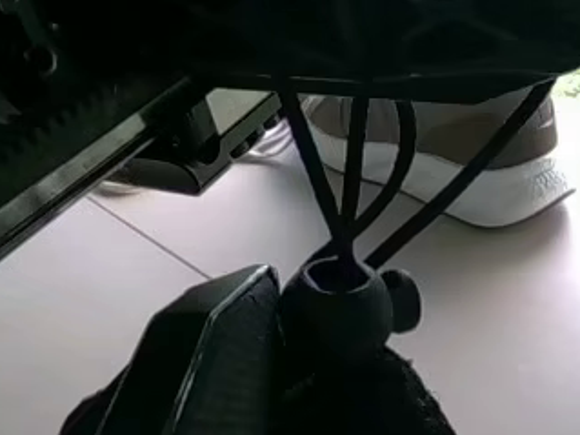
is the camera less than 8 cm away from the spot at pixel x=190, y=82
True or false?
False.
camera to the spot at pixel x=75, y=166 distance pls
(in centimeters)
10.9 cm.
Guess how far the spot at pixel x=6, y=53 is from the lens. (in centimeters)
12.1 cm.
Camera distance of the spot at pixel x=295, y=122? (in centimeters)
12.7 cm.
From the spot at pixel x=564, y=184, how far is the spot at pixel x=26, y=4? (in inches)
15.3 in.
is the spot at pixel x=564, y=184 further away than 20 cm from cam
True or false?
True.
